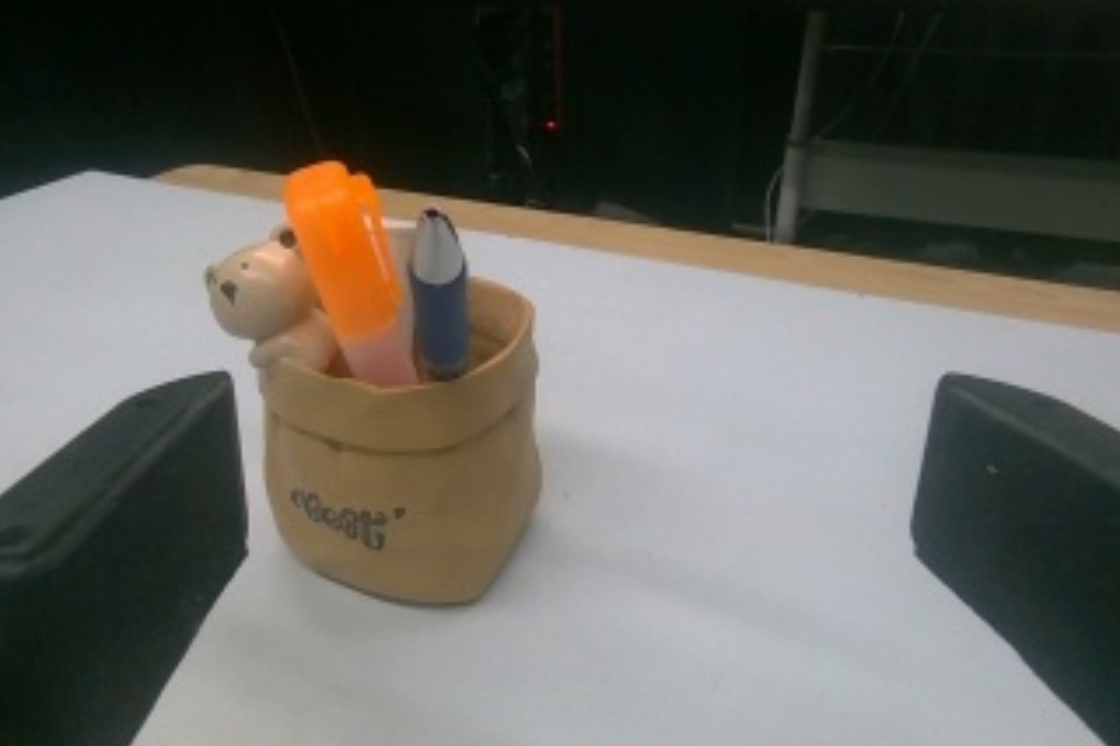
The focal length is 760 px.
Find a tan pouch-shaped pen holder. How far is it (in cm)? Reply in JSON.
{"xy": [404, 467], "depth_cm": 19.4}
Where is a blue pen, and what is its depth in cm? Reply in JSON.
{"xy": [439, 264], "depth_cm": 13.9}
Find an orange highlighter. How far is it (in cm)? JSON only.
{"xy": [330, 197], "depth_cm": 17.2}
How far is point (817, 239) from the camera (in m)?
1.835
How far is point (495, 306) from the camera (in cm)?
22.9
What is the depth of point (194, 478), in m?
0.079
